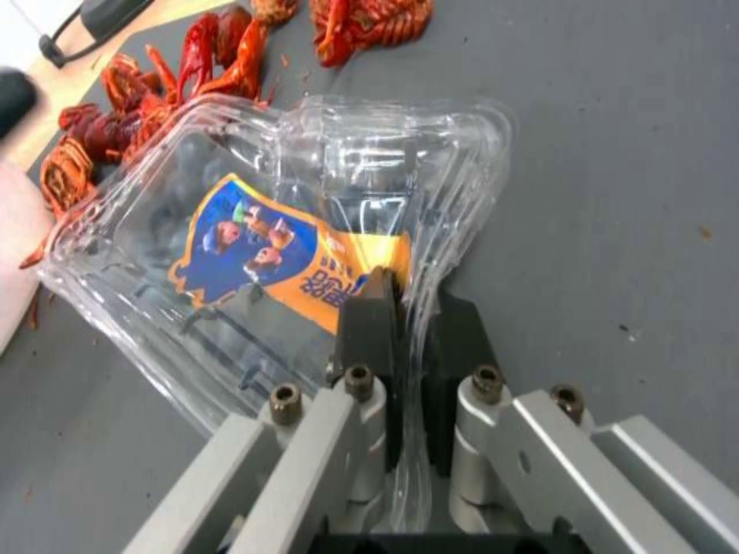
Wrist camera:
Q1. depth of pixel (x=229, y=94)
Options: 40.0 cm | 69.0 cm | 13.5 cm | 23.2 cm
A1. 23.2 cm

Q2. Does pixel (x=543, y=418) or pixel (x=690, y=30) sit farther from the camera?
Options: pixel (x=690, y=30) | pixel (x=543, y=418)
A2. pixel (x=690, y=30)

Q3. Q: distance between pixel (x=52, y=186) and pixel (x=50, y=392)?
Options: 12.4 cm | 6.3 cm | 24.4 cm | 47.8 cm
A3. 12.4 cm

